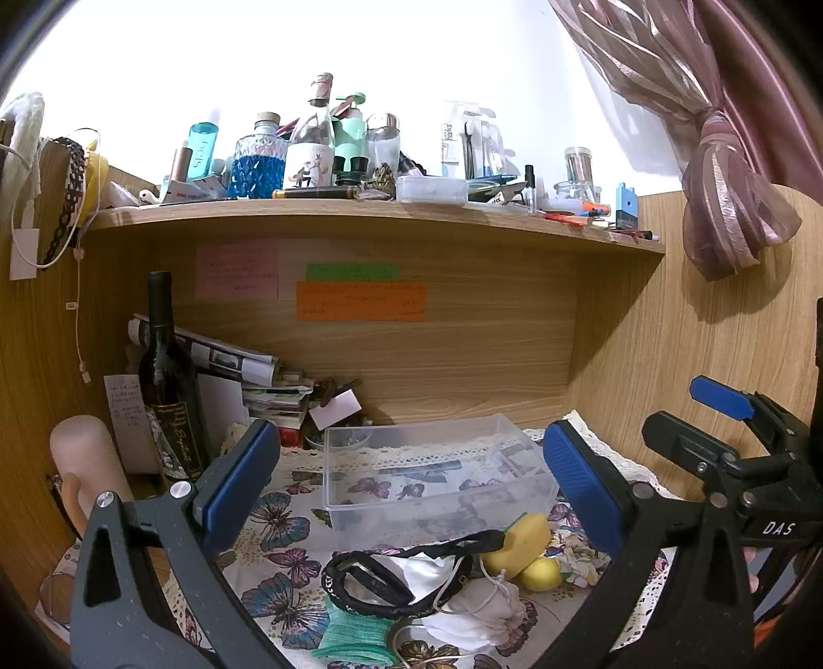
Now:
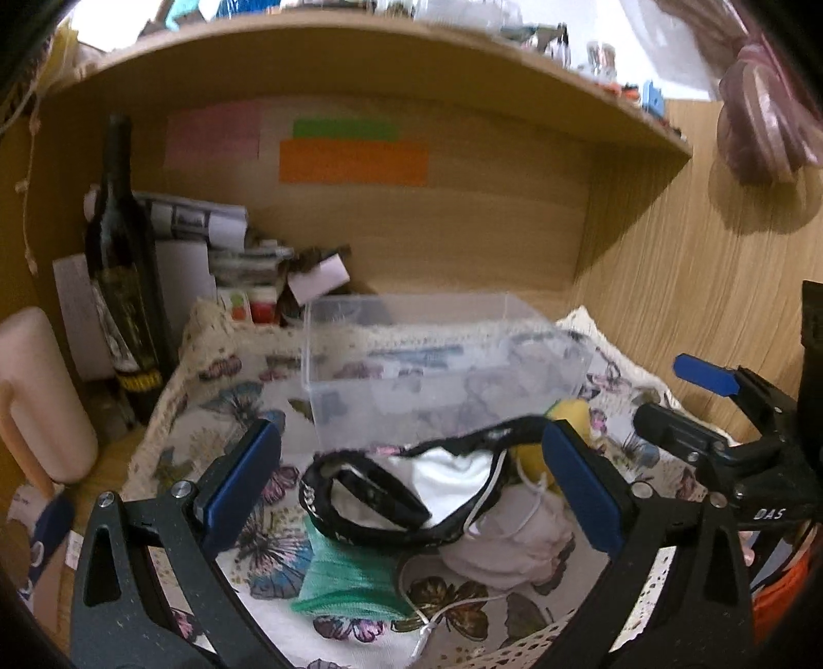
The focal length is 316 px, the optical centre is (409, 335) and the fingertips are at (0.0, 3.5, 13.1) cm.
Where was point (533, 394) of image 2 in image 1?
[519, 500]
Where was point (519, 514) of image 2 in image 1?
[480, 598]
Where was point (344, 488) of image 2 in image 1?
[354, 578]
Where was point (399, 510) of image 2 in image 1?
[393, 594]
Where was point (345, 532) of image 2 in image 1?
[353, 606]
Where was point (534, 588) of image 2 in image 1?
[498, 651]
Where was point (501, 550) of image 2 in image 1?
[467, 622]
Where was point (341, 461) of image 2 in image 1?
[352, 560]
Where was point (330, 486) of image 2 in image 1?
[343, 576]
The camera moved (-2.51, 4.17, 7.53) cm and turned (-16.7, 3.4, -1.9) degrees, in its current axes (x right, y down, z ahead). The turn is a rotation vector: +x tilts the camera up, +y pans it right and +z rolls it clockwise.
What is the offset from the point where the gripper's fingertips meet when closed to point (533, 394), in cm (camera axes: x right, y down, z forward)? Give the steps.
In image 1: (519, 500)
Lens distortion: too large to triangulate
Depth by eye ≈ 25.9 cm
Right of the camera ≈ 10.8 cm
Down from the camera ≈ 5.2 cm
Offset = (right, down, depth) − fingertips = (10.8, 5.2, 25.9) − (0.0, 3.5, 13.1) = (10.8, 1.7, 12.8) cm
Between the fingers? no
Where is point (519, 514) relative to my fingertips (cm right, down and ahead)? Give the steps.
In image 1: (480, 598)
Lens distortion: large, but it mostly cancels out here
Without the rotation = (480, 598) rotated by (16.7, -3.4, 1.9) degrees = (445, 469)
Disparity in x = 445 − 519 = -74 px
Pixels from centre = 445 − 409 = 36 px
Depth = (focal length × move right − pixels from centre × move ahead) / disparity = (316 × (-2.51) − 36 × 7.53) / (-74) = (-793.16 − 271.08) / (-74) = -1064.24 / (-74) = 14.4 cm
Right of the camera ≈ 5.9 cm
Down from the camera ≈ 9.7 cm
Offset = (right, down, depth) − fingertips = (5.9, 9.7, 14.4) − (0.0, 3.5, 13.1) = (5.9, 6.2, 1.3) cm
Between the fingers? no
